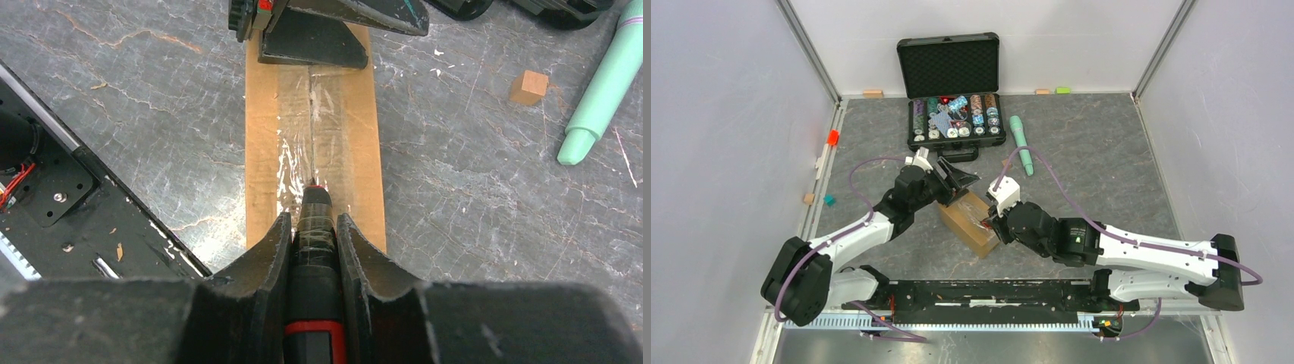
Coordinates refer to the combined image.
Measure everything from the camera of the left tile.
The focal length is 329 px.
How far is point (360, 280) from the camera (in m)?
0.076
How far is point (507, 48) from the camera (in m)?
0.379
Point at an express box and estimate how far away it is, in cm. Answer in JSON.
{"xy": [356, 144], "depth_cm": 23.6}
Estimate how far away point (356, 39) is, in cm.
24.3
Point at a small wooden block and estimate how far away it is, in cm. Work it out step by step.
Location: (528, 86)
Opposite edges: (524, 105), (533, 71)
Size in pixels = √((533 - 524)² + (105 - 71)²) = 35 px
Real size ≈ 3.6 cm
Distance from the camera = focal length × real size / size in pixels = 329 × 3.6 / 35 = 33.8 cm
